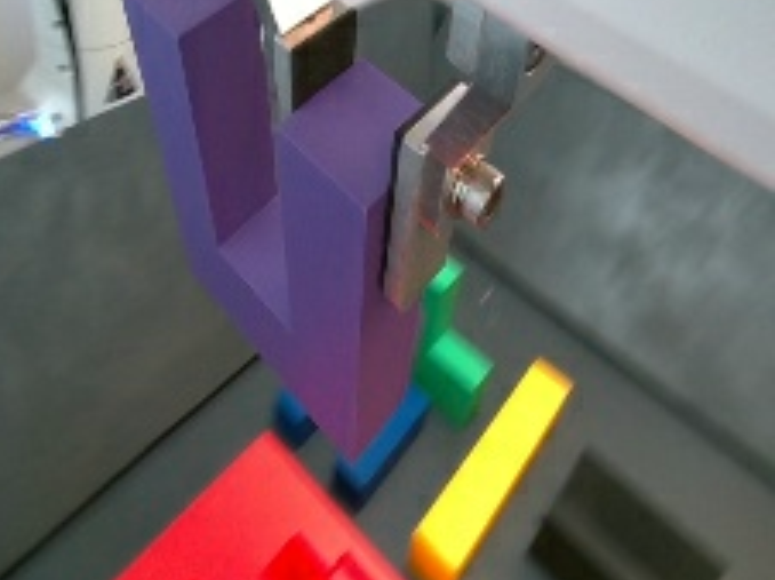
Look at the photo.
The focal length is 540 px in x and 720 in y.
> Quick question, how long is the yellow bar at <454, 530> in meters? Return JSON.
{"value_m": 0.203}
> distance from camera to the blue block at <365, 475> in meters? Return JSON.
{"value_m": 0.435}
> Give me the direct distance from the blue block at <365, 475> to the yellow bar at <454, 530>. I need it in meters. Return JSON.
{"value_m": 0.076}
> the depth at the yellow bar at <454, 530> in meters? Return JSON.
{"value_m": 0.406}
